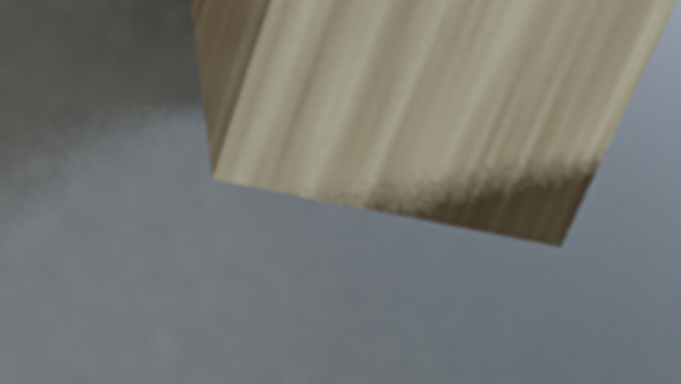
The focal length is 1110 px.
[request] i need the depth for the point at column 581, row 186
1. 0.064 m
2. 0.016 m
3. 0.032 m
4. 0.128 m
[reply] 4. 0.128 m
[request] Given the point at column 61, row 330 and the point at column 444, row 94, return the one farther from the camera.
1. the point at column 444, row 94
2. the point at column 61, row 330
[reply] 2. the point at column 61, row 330
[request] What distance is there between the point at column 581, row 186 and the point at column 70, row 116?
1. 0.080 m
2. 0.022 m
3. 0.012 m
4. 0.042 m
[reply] 1. 0.080 m
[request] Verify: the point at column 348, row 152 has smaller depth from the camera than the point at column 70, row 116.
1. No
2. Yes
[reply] 2. Yes
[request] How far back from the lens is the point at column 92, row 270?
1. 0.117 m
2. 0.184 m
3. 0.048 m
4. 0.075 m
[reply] 2. 0.184 m
